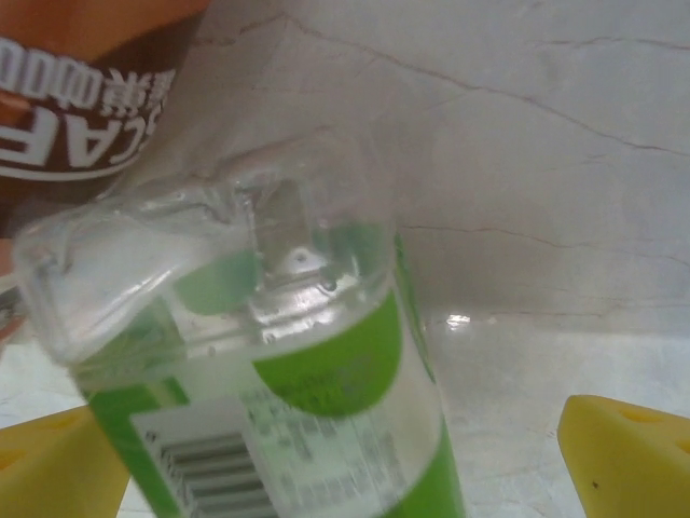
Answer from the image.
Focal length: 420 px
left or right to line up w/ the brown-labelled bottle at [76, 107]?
left
